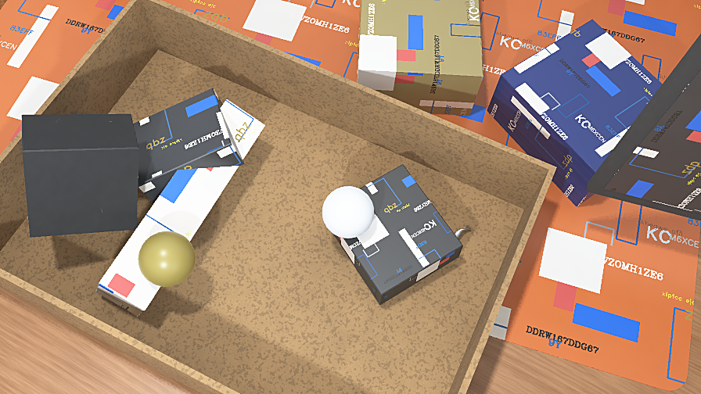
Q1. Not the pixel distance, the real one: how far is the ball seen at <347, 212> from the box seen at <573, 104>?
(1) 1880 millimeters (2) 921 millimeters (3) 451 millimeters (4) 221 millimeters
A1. (4)

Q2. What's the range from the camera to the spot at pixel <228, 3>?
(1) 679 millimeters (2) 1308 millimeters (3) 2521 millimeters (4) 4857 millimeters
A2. (1)

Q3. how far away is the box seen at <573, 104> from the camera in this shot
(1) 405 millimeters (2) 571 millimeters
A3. (2)

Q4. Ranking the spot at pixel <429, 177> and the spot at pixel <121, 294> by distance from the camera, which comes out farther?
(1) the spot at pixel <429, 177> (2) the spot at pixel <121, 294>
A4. (1)

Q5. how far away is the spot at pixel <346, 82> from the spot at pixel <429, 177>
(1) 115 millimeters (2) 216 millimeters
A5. (1)

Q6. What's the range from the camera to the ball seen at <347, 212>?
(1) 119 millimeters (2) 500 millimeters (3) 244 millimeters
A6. (2)

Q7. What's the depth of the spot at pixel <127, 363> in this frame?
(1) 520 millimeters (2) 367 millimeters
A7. (1)

